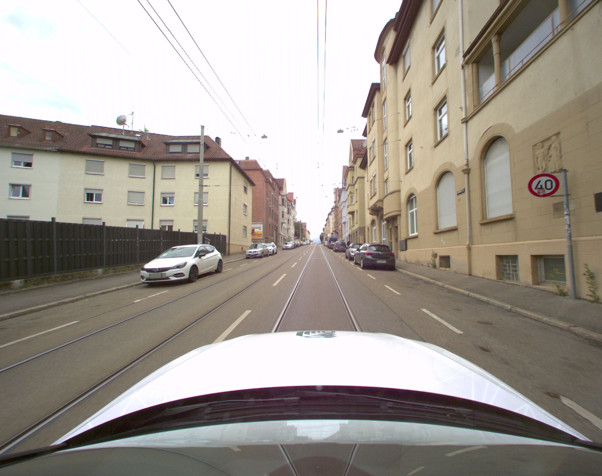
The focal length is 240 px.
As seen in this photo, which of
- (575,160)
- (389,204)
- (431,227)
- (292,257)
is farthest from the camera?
(292,257)

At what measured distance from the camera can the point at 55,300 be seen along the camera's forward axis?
6847 mm

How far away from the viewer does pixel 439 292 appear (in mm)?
6990

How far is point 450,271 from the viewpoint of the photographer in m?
10.3

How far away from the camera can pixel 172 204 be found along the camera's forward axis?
2528cm

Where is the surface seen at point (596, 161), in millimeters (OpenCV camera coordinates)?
(6354, -1623, 4833)

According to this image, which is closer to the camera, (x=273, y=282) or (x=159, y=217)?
(x=273, y=282)

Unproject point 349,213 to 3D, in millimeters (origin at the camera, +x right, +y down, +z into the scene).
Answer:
(8373, -4061, 40318)

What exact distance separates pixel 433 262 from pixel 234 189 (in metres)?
21.3

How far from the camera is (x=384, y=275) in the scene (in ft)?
35.1

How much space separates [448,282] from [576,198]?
3.93 m

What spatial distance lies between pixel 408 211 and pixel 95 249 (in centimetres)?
1689

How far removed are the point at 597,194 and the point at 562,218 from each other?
750 millimetres

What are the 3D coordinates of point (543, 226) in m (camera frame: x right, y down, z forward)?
(6.41, -0.30, 6.01)

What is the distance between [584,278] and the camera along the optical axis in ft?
16.3

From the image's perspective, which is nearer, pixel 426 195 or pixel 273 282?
pixel 273 282

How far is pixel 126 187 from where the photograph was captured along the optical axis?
81.6ft

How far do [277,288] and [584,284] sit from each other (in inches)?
300

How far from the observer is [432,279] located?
8890 millimetres

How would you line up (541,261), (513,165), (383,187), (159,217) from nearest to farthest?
(541,261)
(513,165)
(383,187)
(159,217)

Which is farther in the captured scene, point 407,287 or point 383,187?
point 383,187

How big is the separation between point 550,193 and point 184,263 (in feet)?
35.6

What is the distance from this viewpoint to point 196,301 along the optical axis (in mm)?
6417
